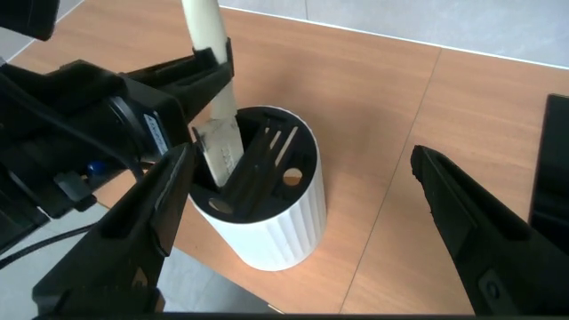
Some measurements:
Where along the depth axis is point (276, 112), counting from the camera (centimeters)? 35.2 cm.
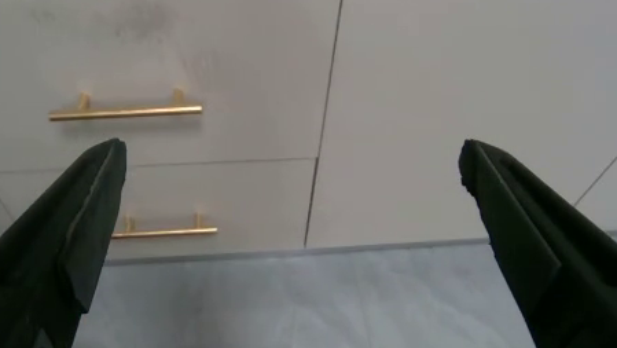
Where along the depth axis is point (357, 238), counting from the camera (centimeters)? 78.4 cm.
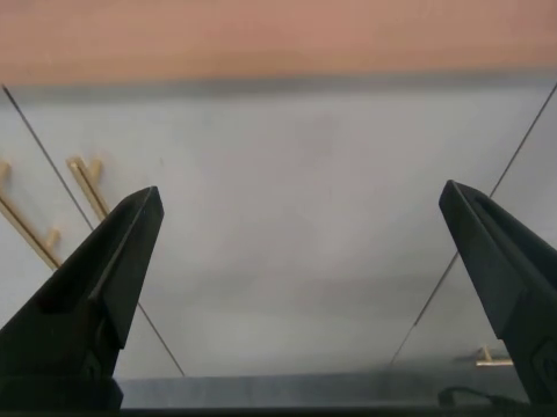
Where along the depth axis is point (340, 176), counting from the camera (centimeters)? 33.5 cm.
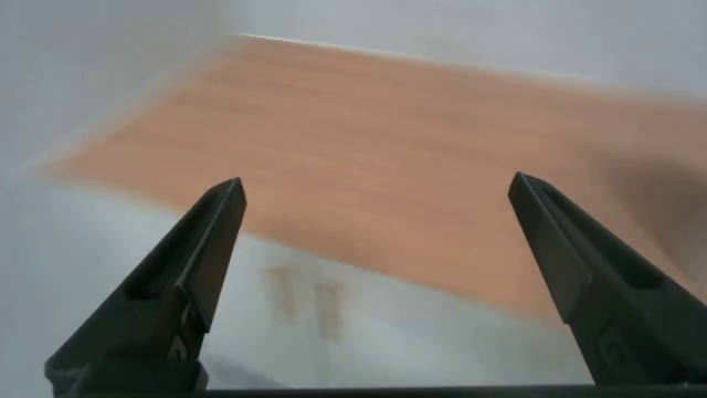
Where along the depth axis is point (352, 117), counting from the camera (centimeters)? 63.2 cm.
